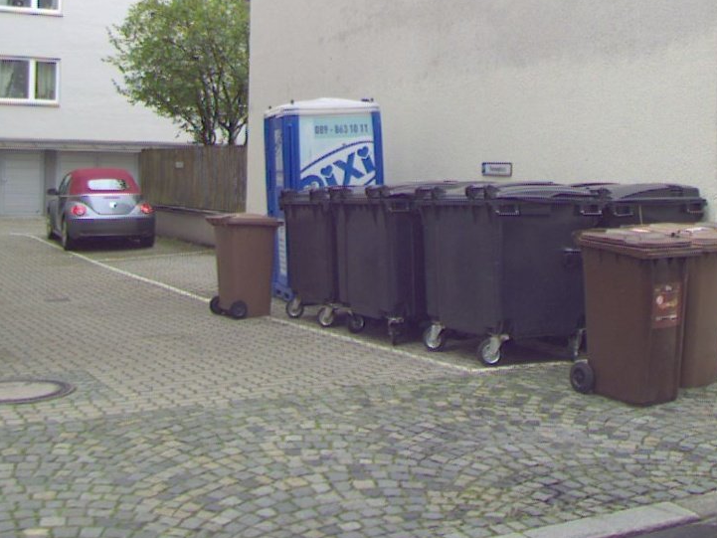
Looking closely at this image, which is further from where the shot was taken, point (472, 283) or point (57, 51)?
point (57, 51)

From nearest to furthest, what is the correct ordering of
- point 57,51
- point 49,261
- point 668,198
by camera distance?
point 668,198
point 49,261
point 57,51

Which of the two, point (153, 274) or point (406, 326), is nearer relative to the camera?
point (406, 326)

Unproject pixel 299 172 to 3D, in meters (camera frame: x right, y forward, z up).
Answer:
(-0.67, 11.15, 1.06)

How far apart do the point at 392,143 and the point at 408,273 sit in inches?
173

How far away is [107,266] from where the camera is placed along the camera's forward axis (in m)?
15.2

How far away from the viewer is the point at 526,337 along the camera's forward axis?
8428mm

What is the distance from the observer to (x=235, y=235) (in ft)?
34.1

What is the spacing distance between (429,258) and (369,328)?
1572mm

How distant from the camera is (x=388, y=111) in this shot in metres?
12.5

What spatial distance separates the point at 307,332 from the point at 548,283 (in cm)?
247

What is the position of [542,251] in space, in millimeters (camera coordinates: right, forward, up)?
(1356, 7249, 137)

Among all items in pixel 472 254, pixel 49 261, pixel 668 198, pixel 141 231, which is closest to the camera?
pixel 472 254

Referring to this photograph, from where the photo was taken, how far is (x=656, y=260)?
629 centimetres

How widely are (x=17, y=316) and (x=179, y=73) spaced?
11666 mm

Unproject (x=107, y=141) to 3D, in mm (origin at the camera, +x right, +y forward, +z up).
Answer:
(-8047, 31160, 3930)

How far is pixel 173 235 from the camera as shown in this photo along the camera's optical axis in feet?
65.2

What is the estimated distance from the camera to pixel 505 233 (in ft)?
23.9

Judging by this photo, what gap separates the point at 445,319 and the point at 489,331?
2.60ft

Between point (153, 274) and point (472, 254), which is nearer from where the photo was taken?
point (472, 254)

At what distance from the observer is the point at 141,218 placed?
18.8 metres

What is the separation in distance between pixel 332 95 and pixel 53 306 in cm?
497

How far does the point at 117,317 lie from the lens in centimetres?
992
